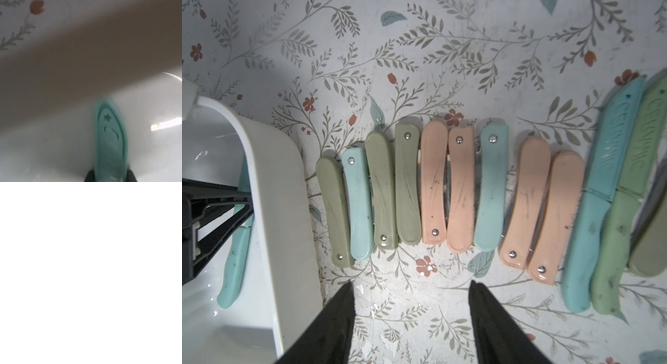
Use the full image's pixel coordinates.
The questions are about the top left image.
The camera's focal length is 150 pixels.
depth check: pixel (25, 100) beyond pixel (162, 8)?
A: Yes
B: No
A
Calculate the distance from the fruit knife @ (112, 143) to pixel (140, 86).
A: 2cm
B: 3cm
B
Along the viewing direction, how far away is the fruit knife @ (112, 143)?
A: 28cm
B: 8cm
C: 15cm
B
Pixel (166, 133) is less than 4.5cm from camera, true?
A: No
B: Yes
A
